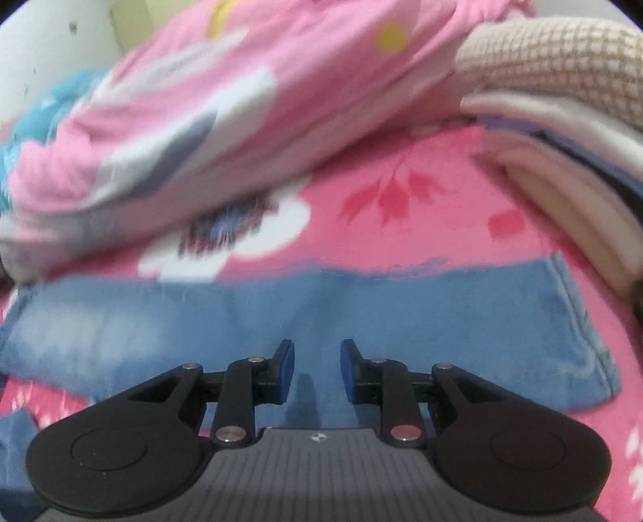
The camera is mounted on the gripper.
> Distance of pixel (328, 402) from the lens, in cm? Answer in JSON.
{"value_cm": 17}
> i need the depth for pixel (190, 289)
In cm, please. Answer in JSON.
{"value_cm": 29}
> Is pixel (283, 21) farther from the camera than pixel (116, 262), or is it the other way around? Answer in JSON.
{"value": "pixel (116, 262)"}
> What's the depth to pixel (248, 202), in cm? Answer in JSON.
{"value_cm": 41}
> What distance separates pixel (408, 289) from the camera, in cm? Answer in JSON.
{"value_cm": 23}
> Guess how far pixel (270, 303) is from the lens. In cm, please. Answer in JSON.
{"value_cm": 25}
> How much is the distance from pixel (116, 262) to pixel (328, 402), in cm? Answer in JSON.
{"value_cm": 42}
